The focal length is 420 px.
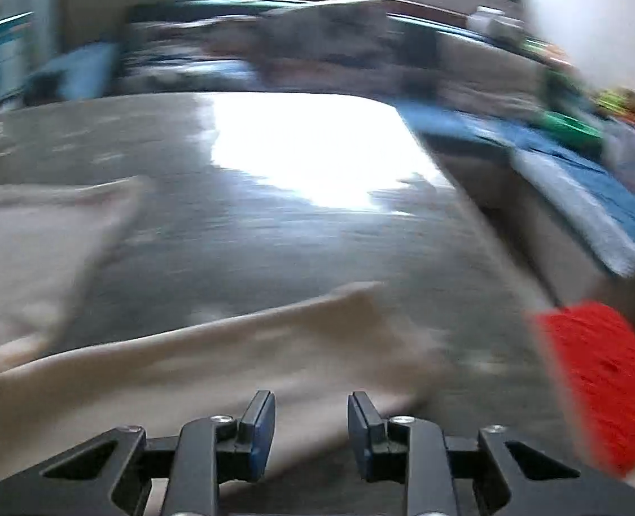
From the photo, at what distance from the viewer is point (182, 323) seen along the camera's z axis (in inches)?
8.85

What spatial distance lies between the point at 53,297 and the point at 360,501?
8.12 inches

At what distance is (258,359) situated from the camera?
0.208 meters

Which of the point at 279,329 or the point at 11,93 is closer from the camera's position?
the point at 279,329

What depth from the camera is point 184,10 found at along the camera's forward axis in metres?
1.665

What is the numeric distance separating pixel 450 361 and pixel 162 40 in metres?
1.904

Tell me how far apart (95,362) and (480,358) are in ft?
0.699

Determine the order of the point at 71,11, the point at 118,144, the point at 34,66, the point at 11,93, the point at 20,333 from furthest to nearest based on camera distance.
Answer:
the point at 34,66
the point at 11,93
the point at 71,11
the point at 118,144
the point at 20,333

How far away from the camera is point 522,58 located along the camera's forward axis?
5.999 ft

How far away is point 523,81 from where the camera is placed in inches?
73.02

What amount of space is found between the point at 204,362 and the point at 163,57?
1787 mm

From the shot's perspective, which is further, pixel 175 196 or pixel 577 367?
pixel 577 367

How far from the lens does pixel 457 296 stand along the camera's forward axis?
271 mm

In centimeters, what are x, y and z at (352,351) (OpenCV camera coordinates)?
(1.9, 5.0, 22.1)

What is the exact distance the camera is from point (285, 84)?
67.73 inches

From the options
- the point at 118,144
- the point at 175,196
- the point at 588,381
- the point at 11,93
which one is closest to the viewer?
the point at 175,196

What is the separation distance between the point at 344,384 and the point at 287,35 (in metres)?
1.869

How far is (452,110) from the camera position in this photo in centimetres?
178.3

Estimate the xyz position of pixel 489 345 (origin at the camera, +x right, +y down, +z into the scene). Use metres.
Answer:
(0.106, 0.052, 0.238)

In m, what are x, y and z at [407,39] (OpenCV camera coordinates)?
(0.447, -1.102, 1.856)

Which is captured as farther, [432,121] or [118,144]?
[432,121]

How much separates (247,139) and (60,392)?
12.95 inches

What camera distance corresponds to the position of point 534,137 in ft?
5.396
